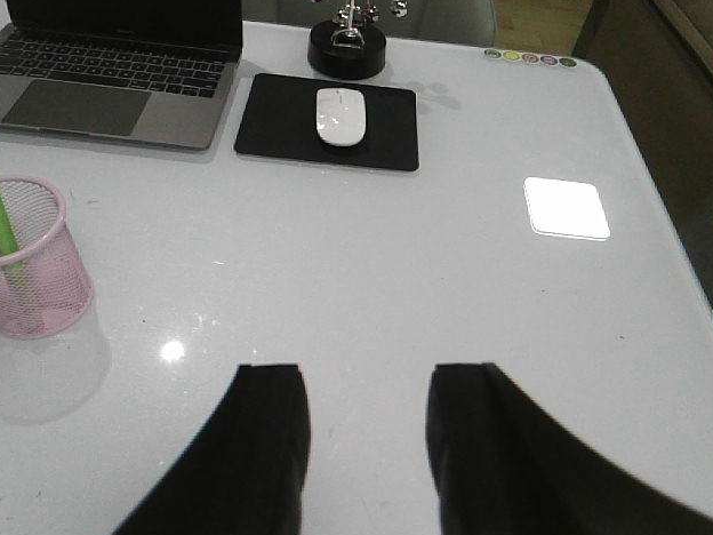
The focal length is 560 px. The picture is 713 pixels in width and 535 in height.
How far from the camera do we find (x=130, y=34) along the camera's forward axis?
72.9cm

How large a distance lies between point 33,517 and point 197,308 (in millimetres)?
186

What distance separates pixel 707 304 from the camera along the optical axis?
21.60 inches

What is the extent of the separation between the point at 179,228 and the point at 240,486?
0.49 metres

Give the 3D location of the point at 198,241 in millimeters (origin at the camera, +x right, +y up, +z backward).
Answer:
(-150, 24, -533)

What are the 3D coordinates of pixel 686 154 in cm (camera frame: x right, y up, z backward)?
(65.8, 22.5, -113.2)

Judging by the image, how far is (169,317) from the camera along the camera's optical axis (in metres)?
0.48

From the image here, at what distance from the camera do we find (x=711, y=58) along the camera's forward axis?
109.6cm

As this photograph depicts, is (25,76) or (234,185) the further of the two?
(25,76)

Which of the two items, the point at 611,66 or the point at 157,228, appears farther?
the point at 611,66

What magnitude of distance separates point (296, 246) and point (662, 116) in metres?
1.04

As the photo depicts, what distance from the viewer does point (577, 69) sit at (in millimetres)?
806

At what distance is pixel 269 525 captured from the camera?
70 millimetres

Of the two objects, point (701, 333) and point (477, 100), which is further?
point (477, 100)

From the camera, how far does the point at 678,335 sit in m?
0.52

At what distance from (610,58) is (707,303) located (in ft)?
3.71

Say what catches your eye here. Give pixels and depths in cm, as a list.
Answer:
- holder (32, 263): 39.6 cm

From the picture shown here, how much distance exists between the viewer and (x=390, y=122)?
26.79 inches
